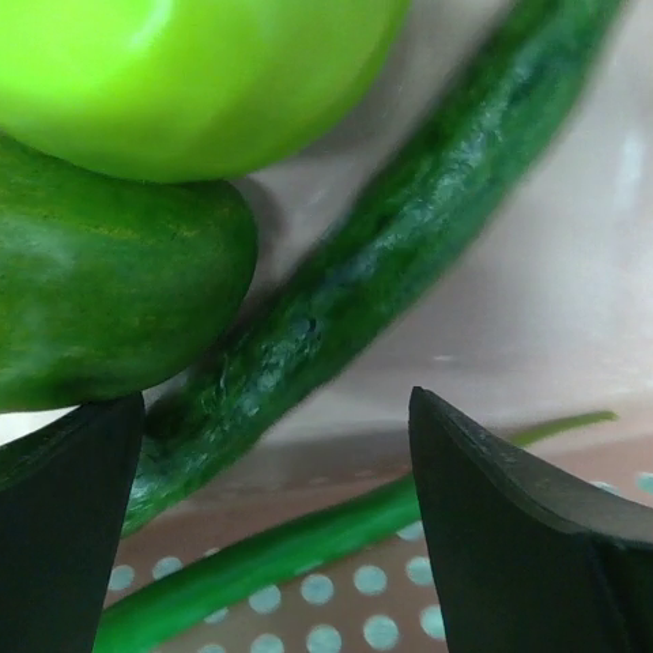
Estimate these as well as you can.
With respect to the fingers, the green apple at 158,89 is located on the left.
